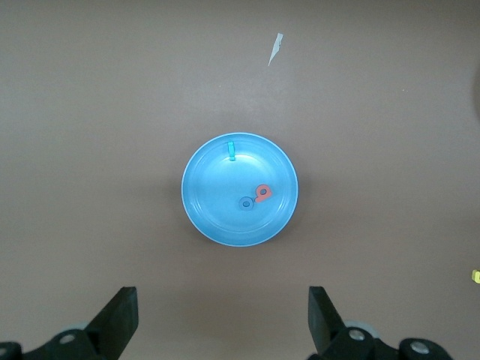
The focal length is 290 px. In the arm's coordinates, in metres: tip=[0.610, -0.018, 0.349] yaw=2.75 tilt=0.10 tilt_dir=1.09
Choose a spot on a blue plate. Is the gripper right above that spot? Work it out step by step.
Blue plate: at (238, 181)
Spot straight below the gripper: (238, 180)
Offset right in the picture ≈ 0.001 m
Offset up in the picture ≈ -0.003 m
Picture right, in the arm's axes = (cos(yaw), sin(yaw)) = (cos(2.75), sin(2.75)) = (-0.924, 0.382)
Picture up, in the arm's axes = (-sin(yaw), cos(yaw)) = (-0.382, -0.924)
Move = offset right * picture right + offset up * picture up = 0.001 * (-0.924, 0.382) + (-0.003) * (-0.382, -0.924) = (0.000, 0.003) m
New position = tip + move = (0.610, -0.018) + (0.000, 0.003) = (0.610, -0.015) m
Distance to move = sqrt(0.000^2 + 0.003^2) = 0.003 m
Lined up (within 0.02 m)? 0.003 < 0.02, so yes
